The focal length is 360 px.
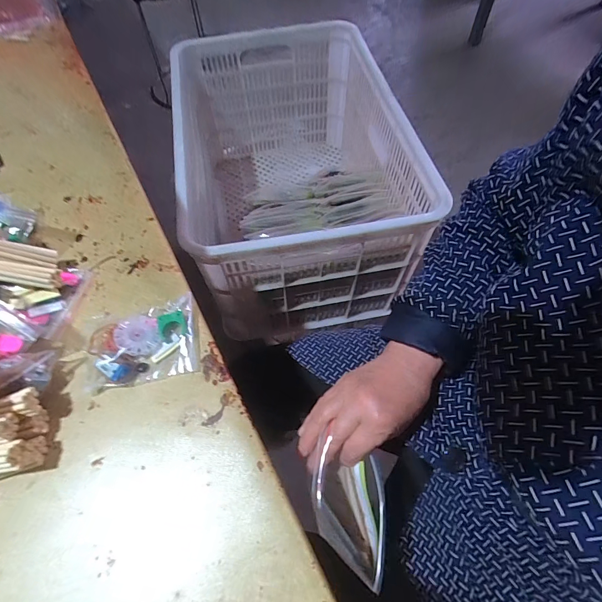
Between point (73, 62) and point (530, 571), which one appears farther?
point (73, 62)

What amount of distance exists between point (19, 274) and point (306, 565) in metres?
0.353

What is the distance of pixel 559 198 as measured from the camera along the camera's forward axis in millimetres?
276

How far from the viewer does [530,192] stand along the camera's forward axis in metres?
0.323

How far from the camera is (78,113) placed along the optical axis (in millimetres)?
511

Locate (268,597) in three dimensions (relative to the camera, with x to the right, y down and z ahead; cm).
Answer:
(-2.3, 20.6, 25.0)

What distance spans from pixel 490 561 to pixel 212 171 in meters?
0.960

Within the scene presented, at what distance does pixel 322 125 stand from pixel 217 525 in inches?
39.58

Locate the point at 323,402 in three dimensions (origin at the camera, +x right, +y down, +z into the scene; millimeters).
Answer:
(22, 100, 354)

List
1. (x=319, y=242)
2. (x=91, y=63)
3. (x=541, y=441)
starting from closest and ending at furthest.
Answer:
(x=541, y=441)
(x=319, y=242)
(x=91, y=63)

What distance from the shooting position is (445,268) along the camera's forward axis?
1.244ft

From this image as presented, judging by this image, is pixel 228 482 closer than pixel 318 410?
Yes

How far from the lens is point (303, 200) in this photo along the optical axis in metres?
0.755

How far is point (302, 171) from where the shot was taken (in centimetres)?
103.5

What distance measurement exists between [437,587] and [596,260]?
35.9 centimetres

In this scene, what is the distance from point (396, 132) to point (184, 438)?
62.6 centimetres

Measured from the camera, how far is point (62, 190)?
17.37 inches

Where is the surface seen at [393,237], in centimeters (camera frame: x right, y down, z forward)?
(14.3, -9.8, 55.4)

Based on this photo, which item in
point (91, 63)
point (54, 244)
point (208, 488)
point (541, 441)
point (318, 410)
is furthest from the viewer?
point (91, 63)

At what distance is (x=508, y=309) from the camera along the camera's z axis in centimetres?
26.8

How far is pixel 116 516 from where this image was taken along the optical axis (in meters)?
0.275

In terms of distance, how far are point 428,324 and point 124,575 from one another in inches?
12.55

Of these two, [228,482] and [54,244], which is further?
[54,244]
